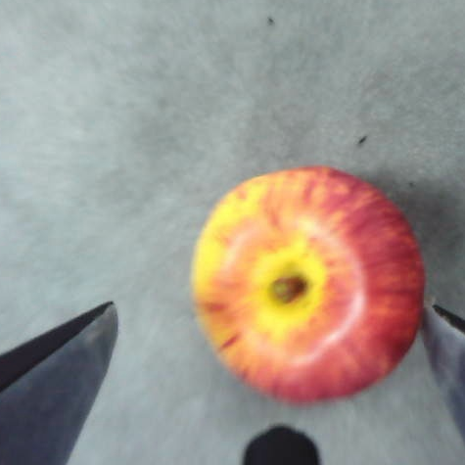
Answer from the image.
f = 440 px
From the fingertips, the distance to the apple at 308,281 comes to 0.9 inches.
